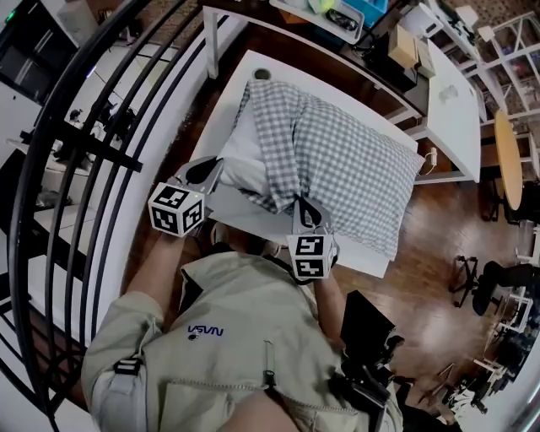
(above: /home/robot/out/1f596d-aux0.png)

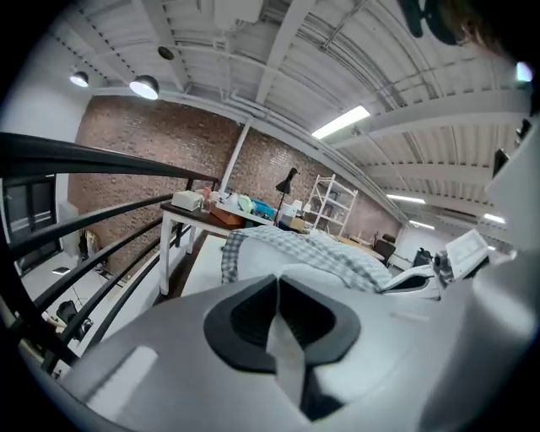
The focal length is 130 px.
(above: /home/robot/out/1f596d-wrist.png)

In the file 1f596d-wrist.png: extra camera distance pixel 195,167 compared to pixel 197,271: 7.2 ft
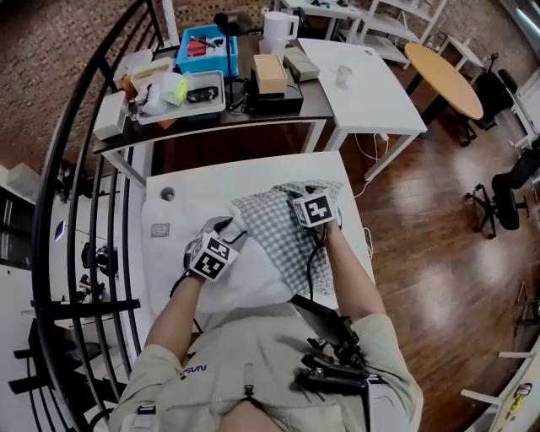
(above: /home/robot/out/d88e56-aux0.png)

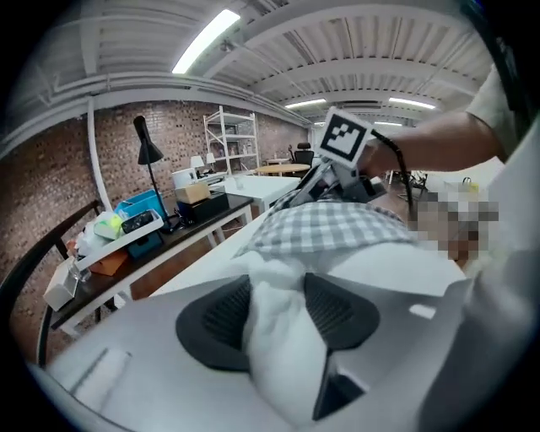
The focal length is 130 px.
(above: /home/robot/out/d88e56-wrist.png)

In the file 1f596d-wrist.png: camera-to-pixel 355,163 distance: 11.6 ft
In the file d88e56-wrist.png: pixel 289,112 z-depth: 13.1 ft
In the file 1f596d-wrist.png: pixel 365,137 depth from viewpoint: 5.9 ft
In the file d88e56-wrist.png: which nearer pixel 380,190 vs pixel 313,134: Pixel 380,190
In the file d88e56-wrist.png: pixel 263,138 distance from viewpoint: 12.8 ft
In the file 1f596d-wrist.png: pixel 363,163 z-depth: 10.8 ft
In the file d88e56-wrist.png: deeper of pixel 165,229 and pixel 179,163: Pixel 179,163
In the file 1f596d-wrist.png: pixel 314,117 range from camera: 7.6 ft
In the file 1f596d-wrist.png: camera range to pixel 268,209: 3.7 ft
